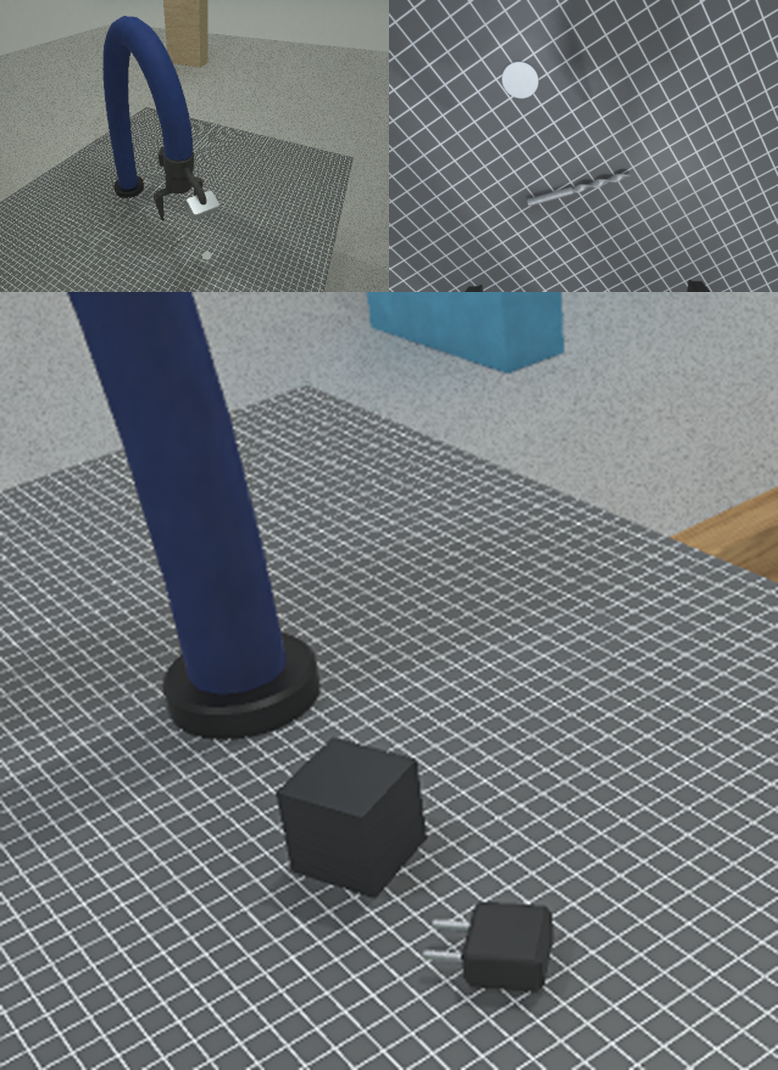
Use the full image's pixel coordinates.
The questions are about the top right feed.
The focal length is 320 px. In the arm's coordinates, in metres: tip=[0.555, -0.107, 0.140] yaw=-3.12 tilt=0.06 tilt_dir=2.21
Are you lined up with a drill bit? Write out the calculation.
Drill bit: pixel (574, 189)
Where the gripper would land: (578, 173)
Offset right in the image ≈ -0.003 m
Offset up in the image ≈ -0.010 m
Image right, in the arm's axes = (cos(yaw), sin(yaw)) = (cos(-3.12), sin(-3.12)) = (-1.000, -0.022)
Image up, in the arm's axes = (-sin(yaw), cos(yaw)) = (0.022, -1.000)
Move = offset right × image right + offset up × image up = -0.003 × (-1.000, -0.022) + (-0.010) × (0.022, -1.000) = (0.003, 0.010) m
New position = tip + move = (0.555, -0.107) + (0.003, 0.010) = (0.558, -0.097) m
Distance to move = √(0.003² + 0.010²) = 0.010 m
Lined up (within 0.02 m)? 0.010 < 0.02, so yes
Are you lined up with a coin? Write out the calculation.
Coin: pixel (520, 79)
Where the gripper would land: (578, 173)
Offset right in the image ≈ -0.034 m
Offset up in the image ≈ 0.067 m
Image right, in the arm's axes = (cos(yaw), sin(yaw)) = (cos(-3.12), sin(-3.12)) = (-1.000, -0.022)
Image up, in the arm's axes = (-sin(yaw), cos(yaw)) = (0.022, -1.000)
Move = offset right × image right + offset up × image up = -0.034 × (-1.000, -0.022) + 0.067 × (0.022, -1.000) = (0.035, -0.066) m
New position = tip + move = (0.555, -0.107) + (0.035, -0.066) = (0.590, -0.173) m
Distance to move = √(0.035² + (-0.066)²) = 0.075 m
Lined up (within 0.02 m)? 0.075 ≥ 0.02, so no
